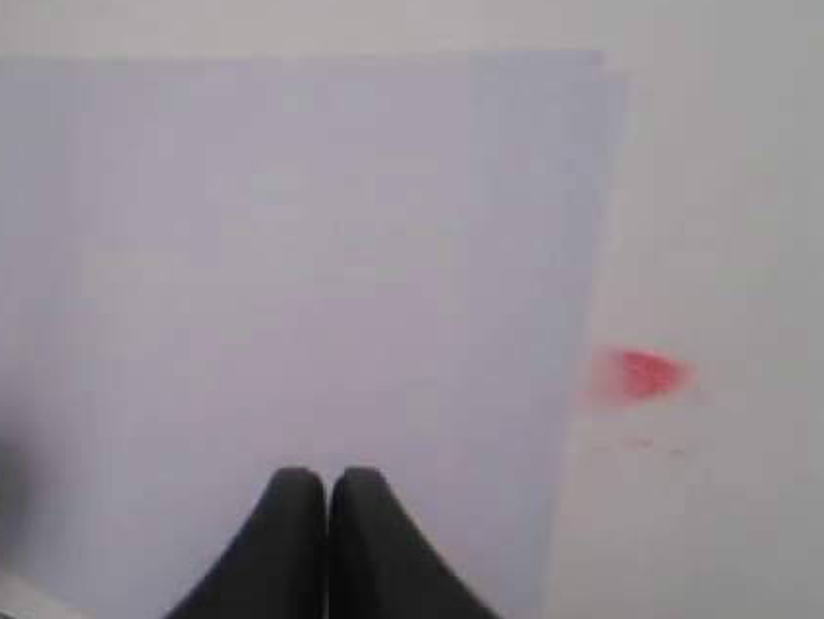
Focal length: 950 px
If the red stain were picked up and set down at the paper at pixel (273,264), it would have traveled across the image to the left.
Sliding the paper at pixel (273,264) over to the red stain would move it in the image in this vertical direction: down.
